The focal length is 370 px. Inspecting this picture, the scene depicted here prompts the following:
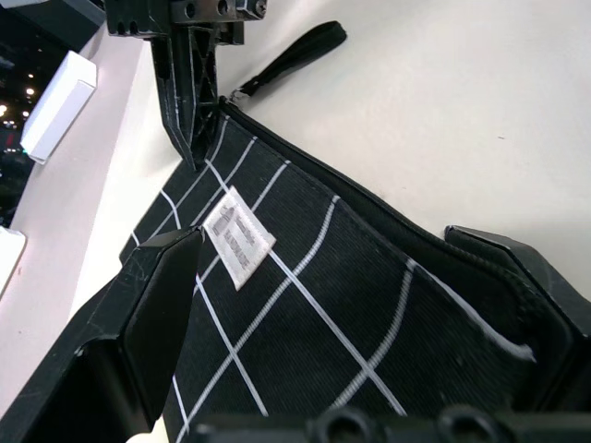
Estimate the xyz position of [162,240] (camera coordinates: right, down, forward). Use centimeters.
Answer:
(-3.1, 0.4, 8.5)

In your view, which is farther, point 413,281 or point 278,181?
point 278,181

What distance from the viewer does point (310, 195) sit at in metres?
0.137

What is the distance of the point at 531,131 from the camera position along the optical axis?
102 mm

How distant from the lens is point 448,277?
0.091 meters

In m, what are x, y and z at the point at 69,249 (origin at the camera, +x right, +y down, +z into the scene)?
(-0.210, 0.026, 0.339)

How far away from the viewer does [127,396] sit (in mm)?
65

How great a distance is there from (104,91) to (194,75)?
374 mm

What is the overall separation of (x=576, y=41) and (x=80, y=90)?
1.991 feet

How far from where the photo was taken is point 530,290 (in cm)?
6.7

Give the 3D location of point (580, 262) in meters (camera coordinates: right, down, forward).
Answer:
(0.066, 0.009, 0.082)

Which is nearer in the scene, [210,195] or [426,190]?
[426,190]

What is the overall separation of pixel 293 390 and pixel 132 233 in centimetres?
18.2

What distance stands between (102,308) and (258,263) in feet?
0.266

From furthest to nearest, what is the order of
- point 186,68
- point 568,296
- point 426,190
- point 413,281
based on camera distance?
point 186,68 → point 426,190 → point 413,281 → point 568,296

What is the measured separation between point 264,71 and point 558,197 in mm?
160

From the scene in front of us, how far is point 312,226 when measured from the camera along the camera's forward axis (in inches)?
5.13

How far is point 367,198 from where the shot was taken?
124mm

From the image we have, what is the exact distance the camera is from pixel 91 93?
1.759ft

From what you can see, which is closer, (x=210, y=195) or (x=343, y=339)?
(x=343, y=339)

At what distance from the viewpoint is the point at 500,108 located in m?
0.111

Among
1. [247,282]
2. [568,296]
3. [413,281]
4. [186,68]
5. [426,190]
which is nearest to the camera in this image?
[568,296]

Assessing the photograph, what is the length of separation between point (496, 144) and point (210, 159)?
0.475 ft
